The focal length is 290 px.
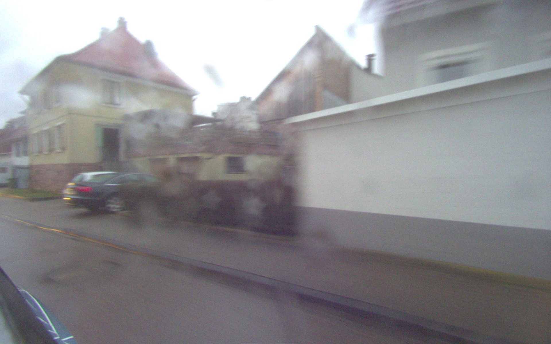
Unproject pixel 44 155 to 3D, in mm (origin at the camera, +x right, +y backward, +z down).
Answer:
(-16023, -20195, -1091)

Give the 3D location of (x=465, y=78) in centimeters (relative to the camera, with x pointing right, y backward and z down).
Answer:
(249, -367, -116)

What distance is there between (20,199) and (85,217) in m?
9.86

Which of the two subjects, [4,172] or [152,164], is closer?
[152,164]

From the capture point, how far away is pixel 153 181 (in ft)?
26.8

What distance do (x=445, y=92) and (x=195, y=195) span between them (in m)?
5.60

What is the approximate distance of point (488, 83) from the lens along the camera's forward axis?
356 cm

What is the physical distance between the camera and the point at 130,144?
18423mm

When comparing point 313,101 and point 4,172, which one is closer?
point 313,101

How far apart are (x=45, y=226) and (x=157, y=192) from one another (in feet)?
10.1

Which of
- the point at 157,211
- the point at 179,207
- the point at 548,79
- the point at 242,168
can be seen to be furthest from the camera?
the point at 242,168

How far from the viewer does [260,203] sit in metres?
5.92

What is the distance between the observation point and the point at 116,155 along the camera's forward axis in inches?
738

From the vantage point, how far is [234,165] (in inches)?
547

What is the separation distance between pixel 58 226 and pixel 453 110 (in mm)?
9274

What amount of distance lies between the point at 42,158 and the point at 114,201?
15.4 metres

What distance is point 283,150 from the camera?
14.1 metres

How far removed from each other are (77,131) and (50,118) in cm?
395

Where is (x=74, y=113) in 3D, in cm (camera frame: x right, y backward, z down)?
(-1145, -1668, -323)

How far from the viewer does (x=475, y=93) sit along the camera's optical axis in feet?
11.9

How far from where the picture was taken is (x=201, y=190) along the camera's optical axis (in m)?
6.98

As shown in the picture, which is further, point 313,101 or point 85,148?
point 85,148

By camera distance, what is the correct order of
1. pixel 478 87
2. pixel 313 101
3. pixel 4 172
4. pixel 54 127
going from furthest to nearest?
pixel 4 172 > pixel 54 127 > pixel 313 101 > pixel 478 87
